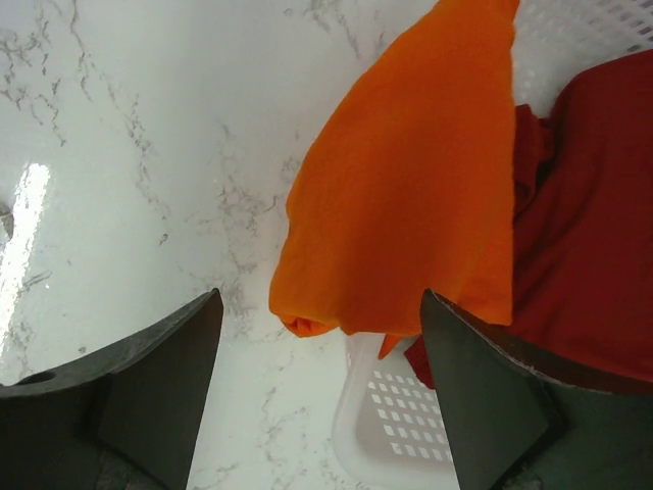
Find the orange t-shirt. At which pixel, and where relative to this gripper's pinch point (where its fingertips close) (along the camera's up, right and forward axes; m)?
(408,184), offset (0.048, 0.039, 0.030)

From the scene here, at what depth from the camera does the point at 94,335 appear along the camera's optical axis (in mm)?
277

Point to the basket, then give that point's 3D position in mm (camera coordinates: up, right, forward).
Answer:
(393, 429), at (-121, 45, 262)

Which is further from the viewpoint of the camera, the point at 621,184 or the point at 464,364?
the point at 621,184

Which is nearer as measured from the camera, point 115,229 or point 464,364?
point 464,364

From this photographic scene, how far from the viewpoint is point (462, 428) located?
10.4 cm

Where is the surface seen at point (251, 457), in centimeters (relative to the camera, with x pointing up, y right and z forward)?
(-17.3, -6.0, 32.4)

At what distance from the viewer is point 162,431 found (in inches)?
3.71

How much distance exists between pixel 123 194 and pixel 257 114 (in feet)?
0.346

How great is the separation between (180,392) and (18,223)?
0.223 metres

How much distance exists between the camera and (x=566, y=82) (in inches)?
12.54

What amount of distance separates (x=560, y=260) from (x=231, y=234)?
24.1 centimetres

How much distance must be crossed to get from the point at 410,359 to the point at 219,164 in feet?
0.690

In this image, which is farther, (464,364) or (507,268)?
(507,268)

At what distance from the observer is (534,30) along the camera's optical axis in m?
0.295

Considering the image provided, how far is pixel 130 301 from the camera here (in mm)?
279

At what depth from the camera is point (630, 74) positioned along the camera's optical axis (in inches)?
11.12

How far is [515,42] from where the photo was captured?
0.304 meters

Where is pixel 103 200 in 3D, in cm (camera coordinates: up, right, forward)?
(3.0, -14.7, 26.3)
